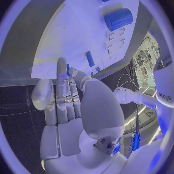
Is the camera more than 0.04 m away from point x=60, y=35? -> yes
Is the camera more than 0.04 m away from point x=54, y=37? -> yes
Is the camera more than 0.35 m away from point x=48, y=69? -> no
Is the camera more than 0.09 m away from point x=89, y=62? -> yes
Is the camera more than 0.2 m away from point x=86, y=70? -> yes
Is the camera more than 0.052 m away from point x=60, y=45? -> yes
